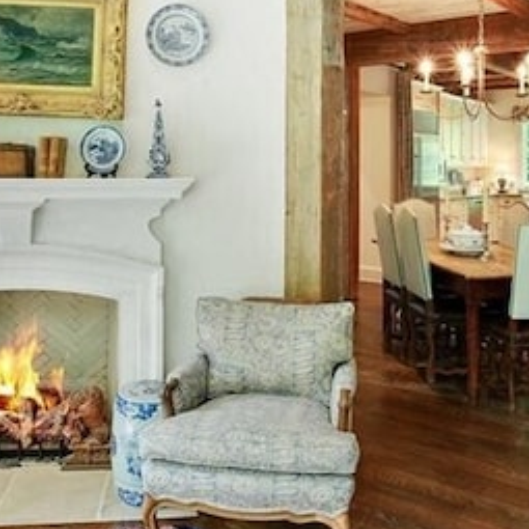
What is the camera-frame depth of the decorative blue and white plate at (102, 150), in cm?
314.5
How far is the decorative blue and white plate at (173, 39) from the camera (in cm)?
322.1
